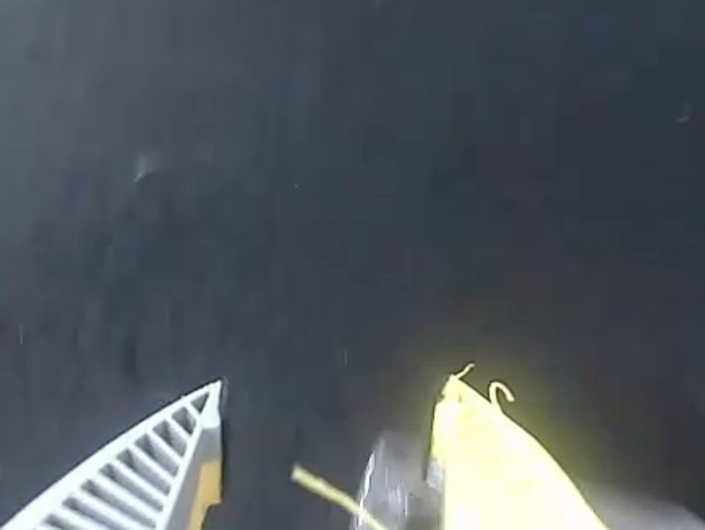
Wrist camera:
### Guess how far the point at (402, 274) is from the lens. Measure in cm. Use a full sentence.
The distance between the lens and the point at (402, 274) is 27.4 cm.

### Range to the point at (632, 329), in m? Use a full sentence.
Looking through the camera, the point at (632, 329) is about 0.249 m away.

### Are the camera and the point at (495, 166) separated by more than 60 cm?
no

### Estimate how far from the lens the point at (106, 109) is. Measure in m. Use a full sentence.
The depth of the point at (106, 109) is 0.358 m.

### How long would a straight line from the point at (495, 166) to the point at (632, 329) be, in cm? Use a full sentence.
The point at (632, 329) lies at a distance from the point at (495, 166) of about 8.1 cm.

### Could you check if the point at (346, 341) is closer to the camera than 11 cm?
no

